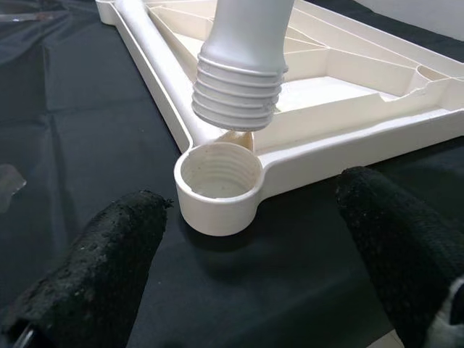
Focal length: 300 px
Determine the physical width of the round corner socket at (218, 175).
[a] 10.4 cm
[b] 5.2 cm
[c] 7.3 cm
b
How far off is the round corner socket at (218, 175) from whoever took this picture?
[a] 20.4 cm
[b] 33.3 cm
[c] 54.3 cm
a
